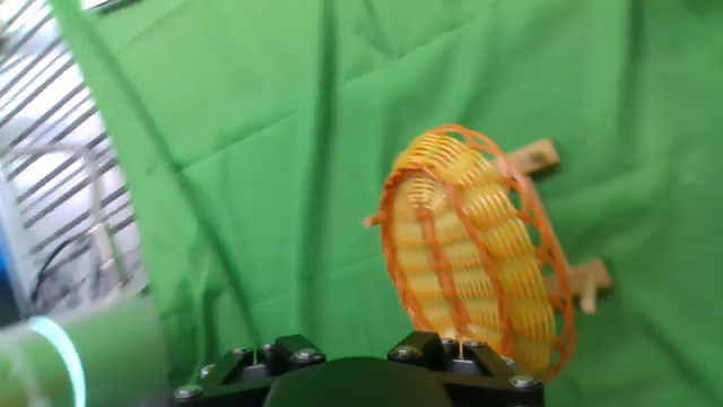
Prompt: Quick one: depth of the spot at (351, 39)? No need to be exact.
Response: approx. 46 cm

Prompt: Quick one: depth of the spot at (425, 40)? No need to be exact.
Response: approx. 43 cm

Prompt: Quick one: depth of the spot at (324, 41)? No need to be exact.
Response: approx. 48 cm

